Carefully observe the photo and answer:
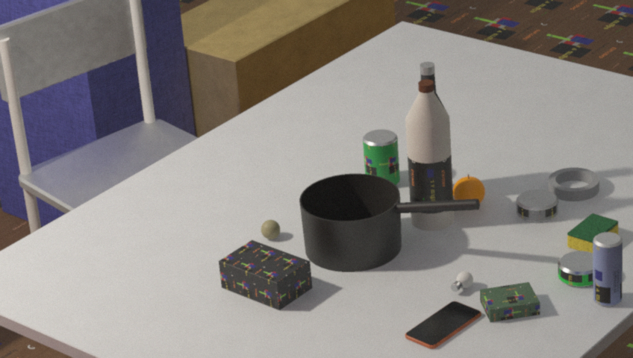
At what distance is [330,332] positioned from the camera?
10.710 feet

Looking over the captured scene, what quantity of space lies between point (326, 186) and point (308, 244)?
0.483 feet

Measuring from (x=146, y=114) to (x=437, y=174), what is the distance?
126.3 cm

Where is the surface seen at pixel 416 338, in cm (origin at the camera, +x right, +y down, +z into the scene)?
(18.1, 29.2, 320.8)

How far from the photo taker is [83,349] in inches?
128.94

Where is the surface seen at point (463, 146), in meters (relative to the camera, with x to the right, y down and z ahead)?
(0.324, -0.072, 3.890)

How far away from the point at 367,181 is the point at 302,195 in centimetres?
14.6

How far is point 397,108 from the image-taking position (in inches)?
160.82

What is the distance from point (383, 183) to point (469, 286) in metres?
0.313

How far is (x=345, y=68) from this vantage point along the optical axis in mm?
4306

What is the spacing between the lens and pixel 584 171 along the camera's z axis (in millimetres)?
3693

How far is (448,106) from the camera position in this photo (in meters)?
4.075

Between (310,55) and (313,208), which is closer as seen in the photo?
(313,208)

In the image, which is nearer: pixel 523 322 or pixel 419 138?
pixel 523 322

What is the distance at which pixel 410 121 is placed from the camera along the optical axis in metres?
3.480

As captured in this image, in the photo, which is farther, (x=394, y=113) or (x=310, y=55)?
(x=310, y=55)

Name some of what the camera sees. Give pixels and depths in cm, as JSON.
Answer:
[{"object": "ball", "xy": [270, 229], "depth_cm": 356.4}, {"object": "can", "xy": [576, 268], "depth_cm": 333.1}]

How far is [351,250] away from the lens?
11.237ft
